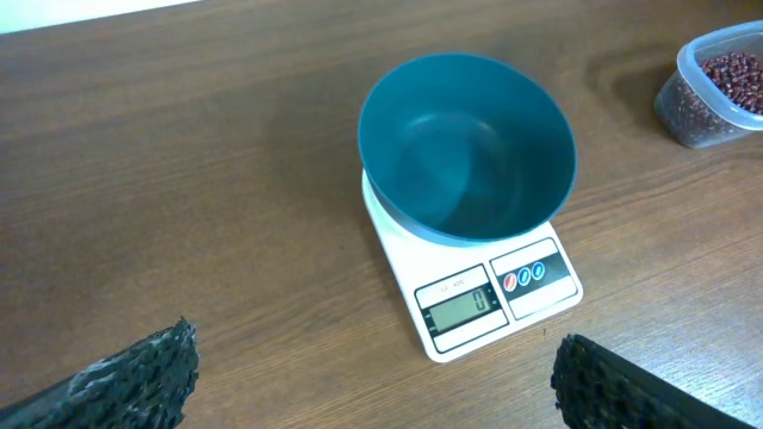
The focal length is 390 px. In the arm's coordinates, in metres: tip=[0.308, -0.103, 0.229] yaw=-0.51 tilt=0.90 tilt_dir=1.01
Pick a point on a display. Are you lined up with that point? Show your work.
Display: pixel (467, 305)
Where the gripper would land if it went straight down: (361, 385)
Gap right in the picture ≈ 0.088 m
Gap up in the picture ≈ 0.063 m
Picture right, in the arm's axes = (cos(yaw), sin(yaw)) = (cos(-0.51), sin(-0.51)) = (0.873, -0.488)
Picture up, in the arm's axes = (-sin(yaw), cos(yaw)) = (0.488, 0.873)
Move = gap right * picture right + gap up * picture up = 0.088 * (0.873, -0.488) + 0.063 * (0.488, 0.873) = (0.108, 0.012) m
Goal = tip + move = (0.308, -0.103) + (0.108, 0.012) = (0.416, -0.091) m
Distance to move = sqrt(0.108^2 + 0.012^2) = 0.109 m
Lined up (within 0.02 m)? 0.109 >= 0.02, so no
